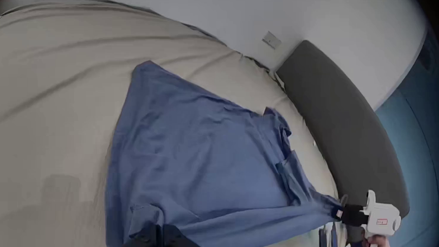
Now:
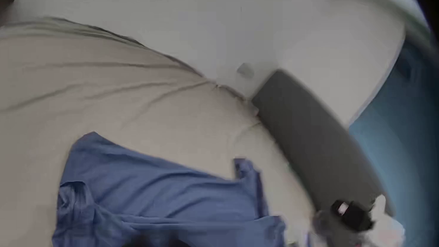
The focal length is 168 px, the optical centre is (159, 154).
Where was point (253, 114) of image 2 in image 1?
[280, 88]
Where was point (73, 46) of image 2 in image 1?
[86, 22]
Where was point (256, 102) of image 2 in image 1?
[281, 75]
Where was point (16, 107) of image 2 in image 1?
[30, 104]
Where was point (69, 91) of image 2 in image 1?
[92, 75]
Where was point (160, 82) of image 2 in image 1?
[189, 56]
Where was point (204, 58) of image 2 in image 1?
[227, 27]
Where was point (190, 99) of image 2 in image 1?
[222, 74]
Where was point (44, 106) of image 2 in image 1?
[65, 97]
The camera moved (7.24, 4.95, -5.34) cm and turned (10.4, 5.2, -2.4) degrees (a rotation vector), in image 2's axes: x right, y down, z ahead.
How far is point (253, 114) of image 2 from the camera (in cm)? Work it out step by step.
Match in image 1: (280, 88)
Lens distortion: too large to triangulate
Depth by eye: about 129.2 cm
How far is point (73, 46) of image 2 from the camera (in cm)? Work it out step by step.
Match in image 1: (86, 22)
Lens distortion: too large to triangulate
Depth by eye: about 58.9 cm
